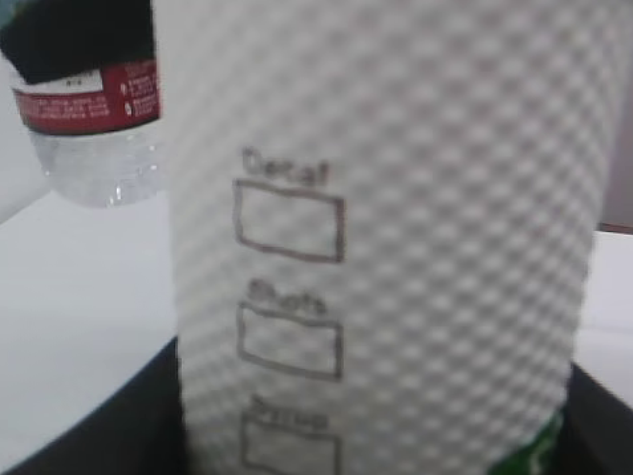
the point at (547, 135) further from lens than the point at (617, 223)
Return a boolean.
False

Distance between the point at (289, 324) and the cup located at (414, 207) please
Use a full sentence.
As the crow flies, the point at (289, 324) to the cup located at (414, 207) is 0.019 meters.

What depth would a depth sensor at the camera report for the cup located at (414, 207)? Use a full sentence.
The depth of the cup located at (414, 207) is 0.063 meters.

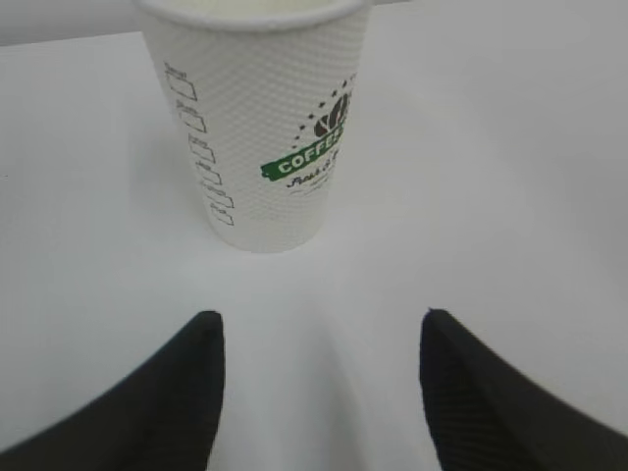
the point at (332, 228) further from lens than the cup located at (260, 129)
Return a boolean.
True

Distance between the point at (60, 374) and the cup located at (260, 129) please
Use a full sentence.
As the crow flies, the point at (60, 374) to the cup located at (260, 129) is 0.119 meters.

What depth would a depth sensor at the camera report for the point at (510, 457)? Use a full sentence.
The depth of the point at (510, 457) is 0.070 meters.

